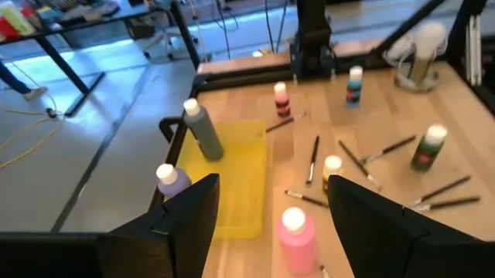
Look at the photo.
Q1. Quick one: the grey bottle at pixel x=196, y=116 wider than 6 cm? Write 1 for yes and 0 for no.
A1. 0

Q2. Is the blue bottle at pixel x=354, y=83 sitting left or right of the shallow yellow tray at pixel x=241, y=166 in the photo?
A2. Right

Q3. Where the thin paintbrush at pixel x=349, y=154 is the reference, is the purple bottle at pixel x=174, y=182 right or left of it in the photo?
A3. Left

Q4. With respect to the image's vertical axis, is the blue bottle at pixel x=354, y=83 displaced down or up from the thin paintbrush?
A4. Up

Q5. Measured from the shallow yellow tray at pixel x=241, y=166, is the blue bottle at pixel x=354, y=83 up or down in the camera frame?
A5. Up

